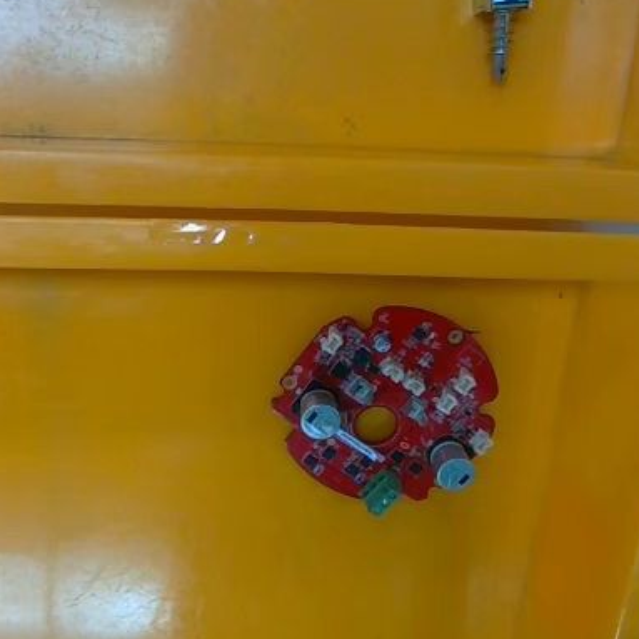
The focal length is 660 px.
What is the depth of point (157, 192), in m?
0.193
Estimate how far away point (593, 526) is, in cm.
27.3
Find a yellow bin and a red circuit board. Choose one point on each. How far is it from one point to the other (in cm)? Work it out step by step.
Yellow bin: pixel (115, 177), depth ≈ 19.1 cm
Red circuit board: pixel (454, 374), depth ≈ 26.8 cm
Difference across the image ≈ 13.3 cm
Depth difference = 26.8 − 19.1 = 7.7 cm
Distance = √(difference across the image² + depth difference²) = √(13.3² + 7.7²) = 15.4 cm
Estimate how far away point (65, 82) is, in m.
0.235
